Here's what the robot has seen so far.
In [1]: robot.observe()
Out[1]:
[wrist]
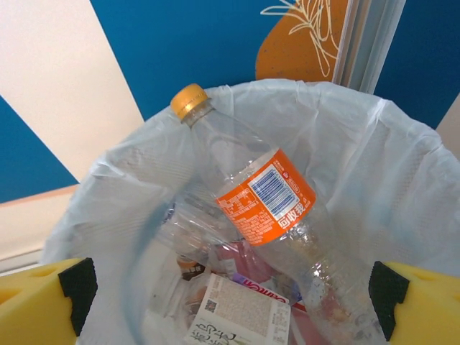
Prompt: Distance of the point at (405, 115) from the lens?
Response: The depth is 20.2 centimeters.

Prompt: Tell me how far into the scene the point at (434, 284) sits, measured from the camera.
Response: Around 7.3 centimeters.

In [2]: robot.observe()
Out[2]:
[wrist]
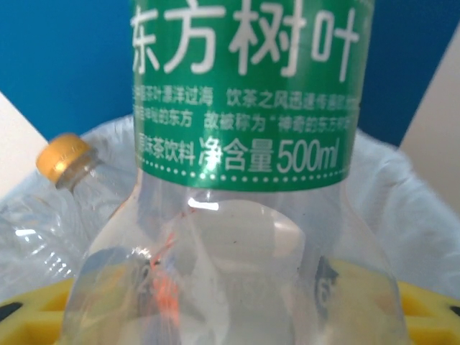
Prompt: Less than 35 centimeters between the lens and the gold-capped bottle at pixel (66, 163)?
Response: Yep.

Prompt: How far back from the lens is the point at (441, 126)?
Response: Somewhere near 19.1 centimeters.

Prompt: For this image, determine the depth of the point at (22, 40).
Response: 20.2 centimeters.

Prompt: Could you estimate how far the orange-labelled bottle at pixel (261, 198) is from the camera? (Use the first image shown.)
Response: It's about 20.1 centimeters away.

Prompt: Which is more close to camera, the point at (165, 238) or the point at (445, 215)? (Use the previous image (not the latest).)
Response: The point at (445, 215) is closest.

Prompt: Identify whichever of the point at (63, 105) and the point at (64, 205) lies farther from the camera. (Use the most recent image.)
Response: That's the point at (63, 105).

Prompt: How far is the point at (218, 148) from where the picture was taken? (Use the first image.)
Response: About 21.9 centimeters.

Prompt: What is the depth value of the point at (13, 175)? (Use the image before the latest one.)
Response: The depth is 35.8 centimeters.

